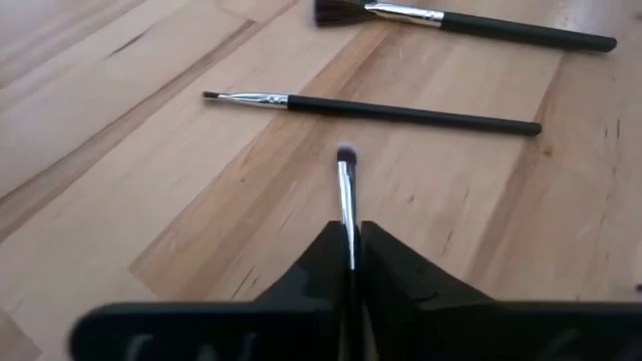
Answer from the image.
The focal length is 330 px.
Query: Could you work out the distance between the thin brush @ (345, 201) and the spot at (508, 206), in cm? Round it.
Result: 5cm
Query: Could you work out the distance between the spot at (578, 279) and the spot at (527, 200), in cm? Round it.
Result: 3cm
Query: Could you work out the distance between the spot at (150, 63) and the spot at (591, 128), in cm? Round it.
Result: 18cm
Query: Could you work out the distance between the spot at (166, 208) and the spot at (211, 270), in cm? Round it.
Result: 3cm
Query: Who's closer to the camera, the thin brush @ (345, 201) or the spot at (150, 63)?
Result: I'd say the thin brush @ (345, 201).
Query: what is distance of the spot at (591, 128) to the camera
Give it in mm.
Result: Roughly 118mm from the viewpoint.
